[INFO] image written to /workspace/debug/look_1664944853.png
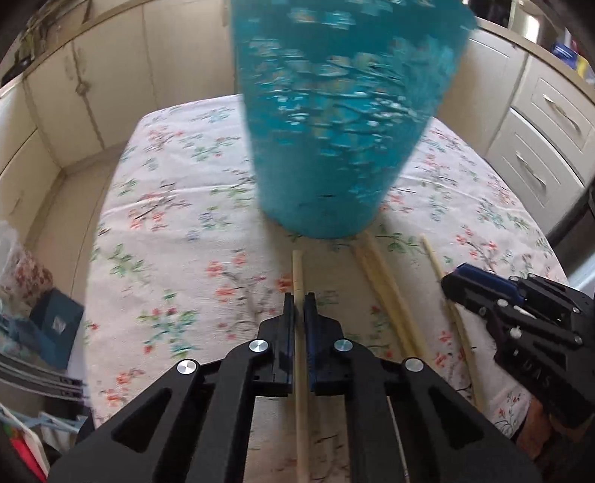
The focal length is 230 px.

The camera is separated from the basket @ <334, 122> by 83 mm.
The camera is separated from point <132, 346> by 100 mm.
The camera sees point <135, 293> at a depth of 119 mm.
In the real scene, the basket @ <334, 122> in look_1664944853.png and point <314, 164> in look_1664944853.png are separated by 25 mm, point to point.
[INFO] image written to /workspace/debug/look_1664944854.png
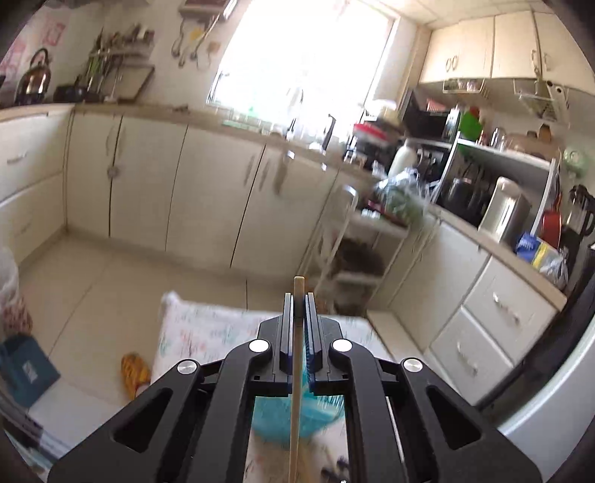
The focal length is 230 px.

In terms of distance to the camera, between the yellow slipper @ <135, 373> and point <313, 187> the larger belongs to point <313, 187>.
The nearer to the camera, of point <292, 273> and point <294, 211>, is point <294, 211>.
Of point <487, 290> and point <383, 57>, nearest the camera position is point <487, 290>.
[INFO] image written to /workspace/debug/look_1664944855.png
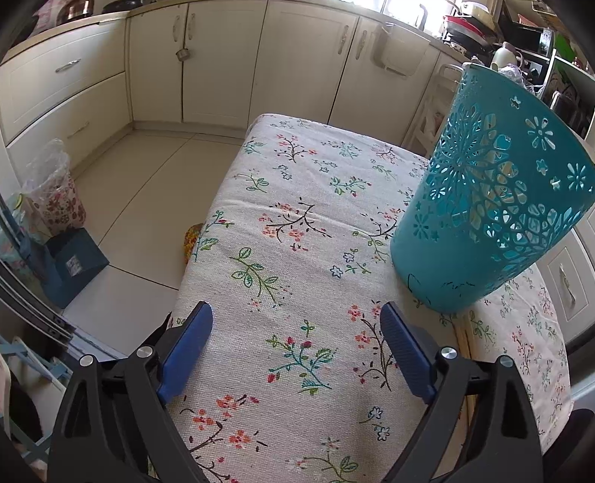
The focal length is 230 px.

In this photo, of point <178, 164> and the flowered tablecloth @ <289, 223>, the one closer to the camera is the flowered tablecloth @ <289, 223>.
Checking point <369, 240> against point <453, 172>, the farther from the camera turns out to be point <369, 240>.
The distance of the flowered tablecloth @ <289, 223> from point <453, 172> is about 121 mm.
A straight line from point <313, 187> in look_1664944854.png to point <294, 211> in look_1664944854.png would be 193 mm long.
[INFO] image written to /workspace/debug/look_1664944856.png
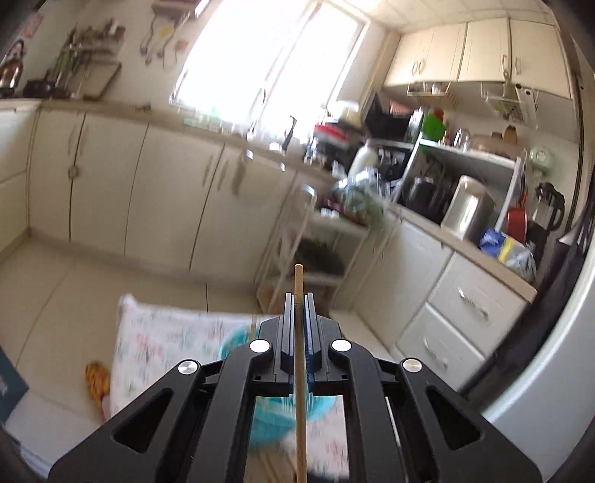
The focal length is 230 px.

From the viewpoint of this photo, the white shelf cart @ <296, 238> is 974 mm away.
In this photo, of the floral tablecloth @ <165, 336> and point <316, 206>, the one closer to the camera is the floral tablecloth @ <165, 336>.
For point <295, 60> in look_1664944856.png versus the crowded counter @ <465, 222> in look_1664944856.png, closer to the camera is the crowded counter @ <465, 222> in look_1664944856.png.
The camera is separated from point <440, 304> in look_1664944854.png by 774 mm.
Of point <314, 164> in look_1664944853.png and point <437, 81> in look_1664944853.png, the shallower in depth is point <437, 81> in look_1664944853.png.
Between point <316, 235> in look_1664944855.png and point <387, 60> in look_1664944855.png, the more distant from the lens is point <387, 60> in look_1664944855.png.
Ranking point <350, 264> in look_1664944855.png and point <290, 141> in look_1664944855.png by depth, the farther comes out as point <290, 141> in look_1664944855.png.
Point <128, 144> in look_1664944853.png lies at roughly 212 mm from the camera.
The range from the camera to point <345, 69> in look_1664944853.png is 62 mm.
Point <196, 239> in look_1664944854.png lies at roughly 1096 mm from the camera.
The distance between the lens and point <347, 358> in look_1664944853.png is 70 mm.
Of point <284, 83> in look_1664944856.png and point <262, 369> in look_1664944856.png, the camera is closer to point <262, 369> in look_1664944856.png.
